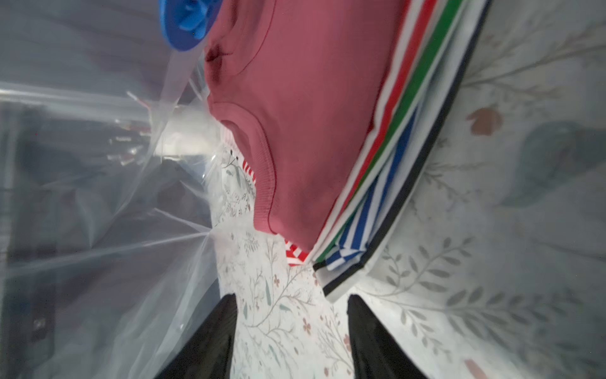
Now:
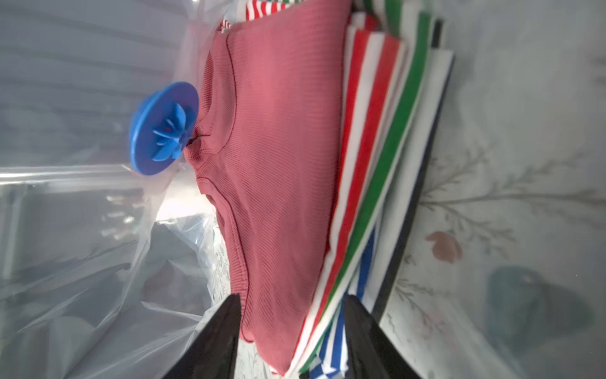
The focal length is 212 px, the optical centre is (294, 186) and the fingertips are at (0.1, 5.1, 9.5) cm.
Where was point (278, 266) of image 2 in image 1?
[313, 154]
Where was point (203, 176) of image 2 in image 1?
[221, 100]
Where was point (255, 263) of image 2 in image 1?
[283, 164]
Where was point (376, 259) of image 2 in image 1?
[411, 144]
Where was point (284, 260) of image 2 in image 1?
[321, 145]
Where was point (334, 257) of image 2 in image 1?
[376, 134]
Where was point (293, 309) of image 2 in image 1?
[329, 187]
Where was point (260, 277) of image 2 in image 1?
[289, 173]
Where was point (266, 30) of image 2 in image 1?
out of view
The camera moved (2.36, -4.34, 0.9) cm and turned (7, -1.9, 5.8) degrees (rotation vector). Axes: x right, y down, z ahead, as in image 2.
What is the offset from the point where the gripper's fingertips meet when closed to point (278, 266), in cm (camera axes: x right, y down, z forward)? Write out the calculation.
Same point in image 1: (313, 154)
Lens distortion: small, but non-square pixels can throw off triangulation
Estimated depth ≈ 12.1 cm
Right of the camera ≈ -0.9 cm
Down from the camera ≈ 4.3 cm
Offset = (right, down, depth) − fingertips = (-0.9, 4.3, 12.1) − (0.1, 5.1, 9.5) = (-1.0, -0.8, 2.6) cm
Between the fingers? no
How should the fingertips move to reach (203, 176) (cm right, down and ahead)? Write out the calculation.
Same point in image 1: (221, 100)
Lens distortion: small, but non-square pixels can throw off triangulation
Estimated depth ≈ 24.2 cm
Right of the camera = (x − centre x) × depth / focal length = (203 − 294) × 24.2 / 212 = -10.4 cm
Down from the camera = (y − centre y) × depth / focal length = (176 − 186) × 24.2 / 212 = -1.1 cm
Offset = (right, down, depth) − fingertips = (-10.4, -1.1, 24.2) − (0.1, 5.1, 9.5) = (-10.5, -6.2, 14.7) cm
Between the fingers? no
